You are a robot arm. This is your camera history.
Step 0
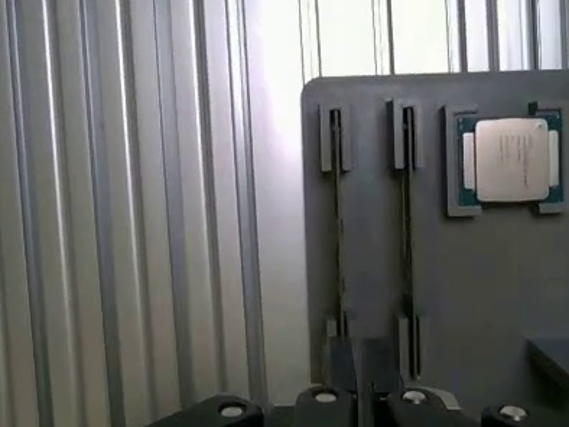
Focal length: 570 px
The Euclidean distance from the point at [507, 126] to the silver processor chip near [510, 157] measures 0.016 m.
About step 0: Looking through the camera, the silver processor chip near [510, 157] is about 0.283 m away.
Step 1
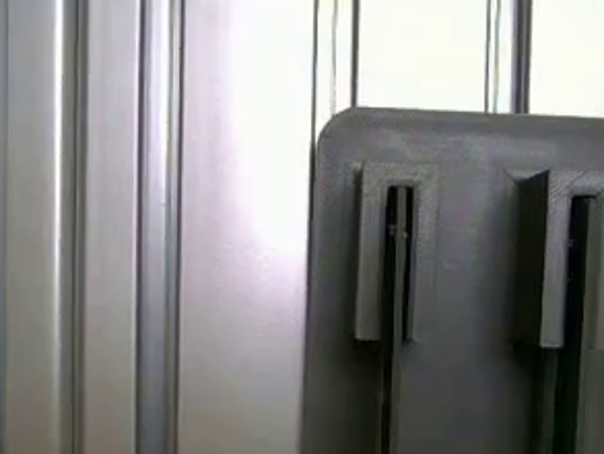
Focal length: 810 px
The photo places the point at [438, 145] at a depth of 0.182 m.
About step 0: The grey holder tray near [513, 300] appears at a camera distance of 0.302 m.
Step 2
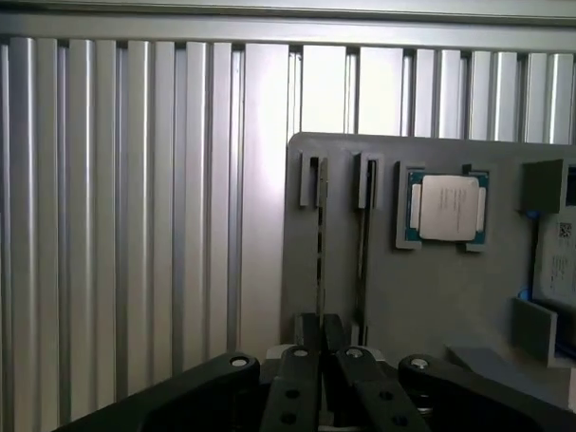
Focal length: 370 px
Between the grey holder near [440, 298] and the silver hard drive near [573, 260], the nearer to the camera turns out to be the silver hard drive.
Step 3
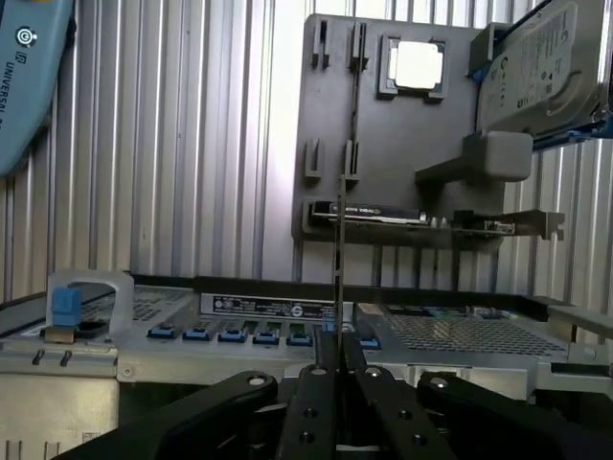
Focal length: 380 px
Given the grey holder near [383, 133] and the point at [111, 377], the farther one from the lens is the grey holder near [383, 133].
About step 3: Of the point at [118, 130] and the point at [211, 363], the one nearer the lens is the point at [211, 363].
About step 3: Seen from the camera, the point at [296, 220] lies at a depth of 0.366 m.
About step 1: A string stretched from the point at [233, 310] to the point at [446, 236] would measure 0.051 m.
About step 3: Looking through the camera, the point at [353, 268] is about 0.375 m away.
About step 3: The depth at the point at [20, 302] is 0.219 m.
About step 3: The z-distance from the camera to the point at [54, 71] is 0.324 m.
